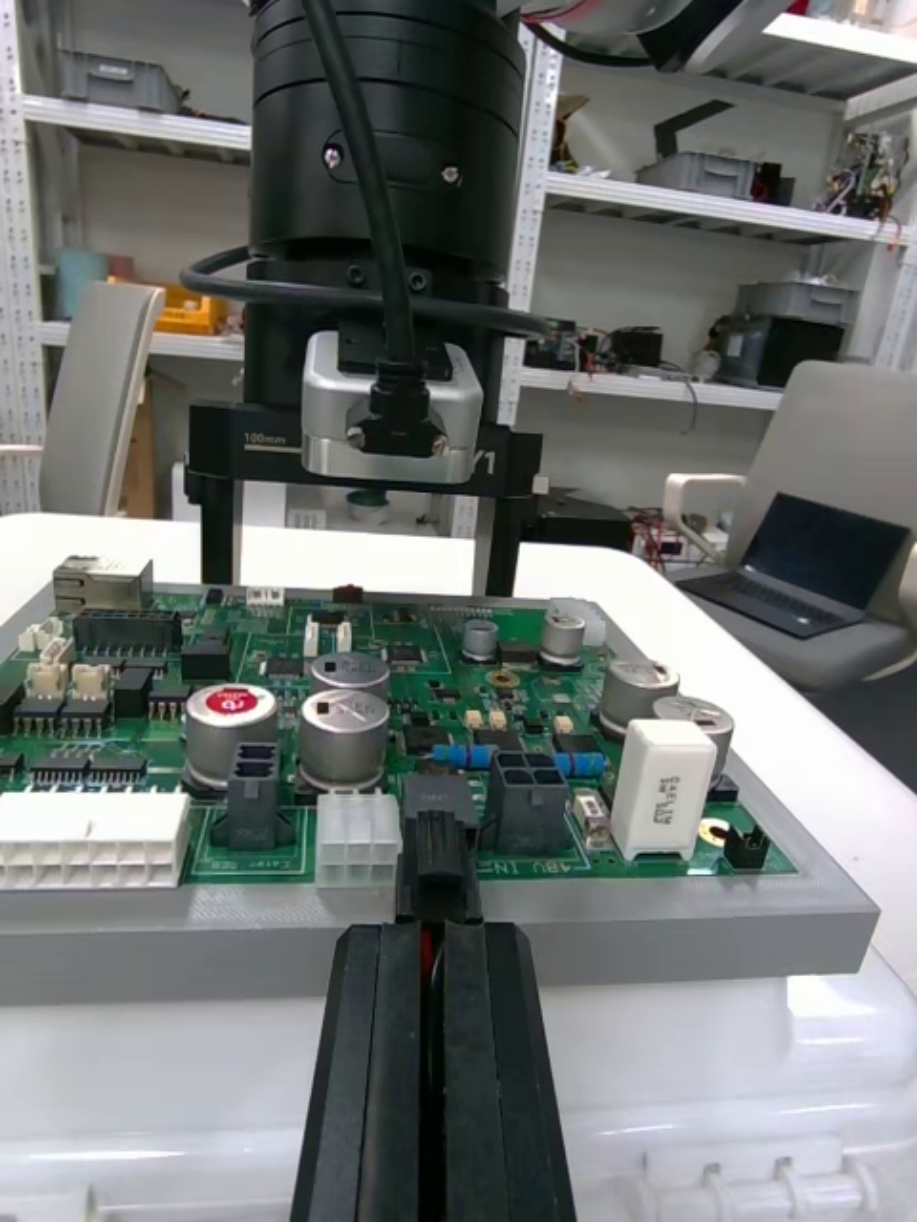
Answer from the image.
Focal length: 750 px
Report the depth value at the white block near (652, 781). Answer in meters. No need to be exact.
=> Depth: 0.14 meters.
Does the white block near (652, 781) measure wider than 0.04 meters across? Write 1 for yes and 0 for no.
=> 0
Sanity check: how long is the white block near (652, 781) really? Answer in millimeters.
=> Maybe 26 millimeters.
